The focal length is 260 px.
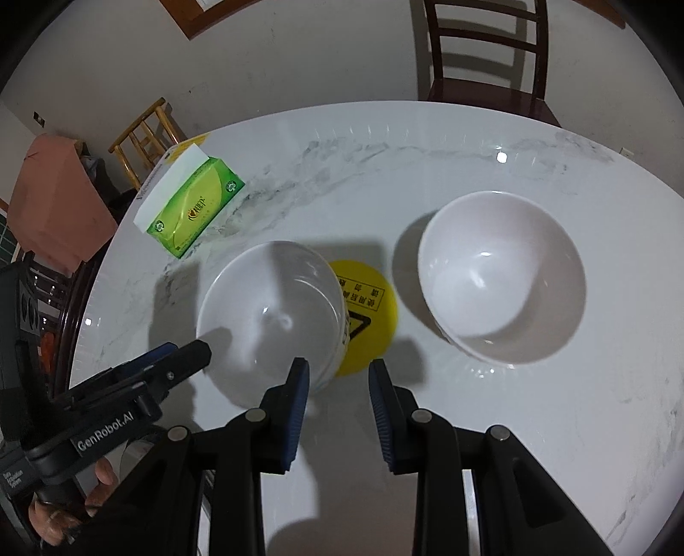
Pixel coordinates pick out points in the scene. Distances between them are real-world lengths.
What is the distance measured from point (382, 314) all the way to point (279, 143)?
0.298 metres

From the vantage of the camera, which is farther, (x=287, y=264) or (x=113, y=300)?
(x=113, y=300)

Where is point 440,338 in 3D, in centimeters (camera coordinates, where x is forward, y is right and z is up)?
(18.5, 7.7, -3.2)

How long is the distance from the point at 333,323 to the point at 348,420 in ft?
0.250

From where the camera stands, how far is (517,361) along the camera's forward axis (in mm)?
113

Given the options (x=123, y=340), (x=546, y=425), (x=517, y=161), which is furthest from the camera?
(x=123, y=340)

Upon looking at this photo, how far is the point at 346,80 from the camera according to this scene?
0.703 m

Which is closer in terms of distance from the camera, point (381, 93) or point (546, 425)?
point (546, 425)

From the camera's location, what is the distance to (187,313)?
0.891 feet

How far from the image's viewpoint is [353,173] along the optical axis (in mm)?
267

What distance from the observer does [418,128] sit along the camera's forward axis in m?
0.268

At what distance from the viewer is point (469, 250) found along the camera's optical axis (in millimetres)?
187

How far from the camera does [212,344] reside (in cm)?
18.1

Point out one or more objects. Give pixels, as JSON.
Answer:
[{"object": "marble table", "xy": [556, 428]}]

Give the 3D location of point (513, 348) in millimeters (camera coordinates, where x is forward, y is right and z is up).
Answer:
(144, 117, -35)

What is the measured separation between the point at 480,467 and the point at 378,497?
5.39 inches

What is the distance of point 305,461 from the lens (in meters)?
0.180

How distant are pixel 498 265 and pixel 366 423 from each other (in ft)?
0.539
